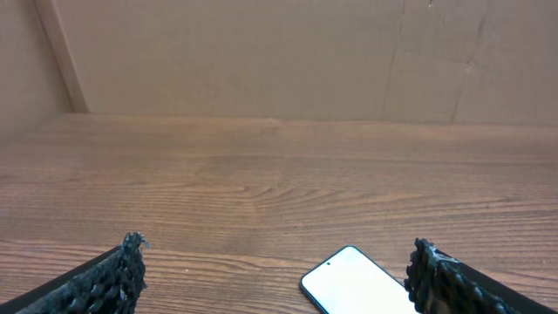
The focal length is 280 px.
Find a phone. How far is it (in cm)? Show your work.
Position in the image: (347, 286)
Edges: (301, 279), (395, 279)
Size in pixels = 395 - 301 = 94 px
Physical size: about 8.9 cm
Depth = focal length * physical size / size in pixels = 280 * 8.9 / 94 = 26.5 cm
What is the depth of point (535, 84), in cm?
54.7
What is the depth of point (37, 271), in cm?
28.7
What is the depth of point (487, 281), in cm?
6.6
